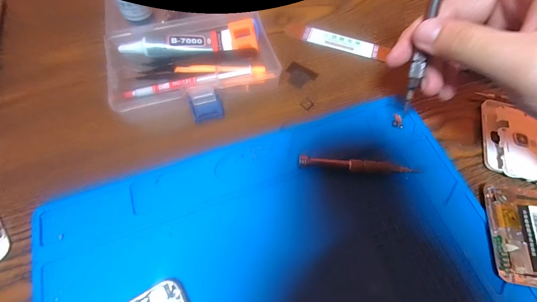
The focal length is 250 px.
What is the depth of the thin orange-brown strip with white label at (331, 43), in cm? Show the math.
Opposite edges: (286, 28), (387, 55)
Real size across the line of sight ≈ 11.1 cm
Apparent size = √((387 - 286)² + (55 - 28)²) = 105 px
Depth = focal length · real size / apparent size = 250 · 11.1 / 105 = 26.4 cm
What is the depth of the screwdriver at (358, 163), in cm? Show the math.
Opposite edges: (298, 161), (419, 170)
Real size across the line of sight ≈ 9.7 cm
Apparent size = √((419 - 298)² + (170 - 161)²) = 121 px
Depth = focal length · real size / apparent size = 250 · 9.7 / 121 = 20.0 cm
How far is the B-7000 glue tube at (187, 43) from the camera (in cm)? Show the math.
Opposite edges: (119, 45), (257, 33)
Real size across the line of sight ≈ 13.5 cm
Apparent size = √((257 - 119)² + (45 - 33)²) = 139 px
Depth = focal length · real size / apparent size = 250 · 13.5 / 139 = 24.3 cm
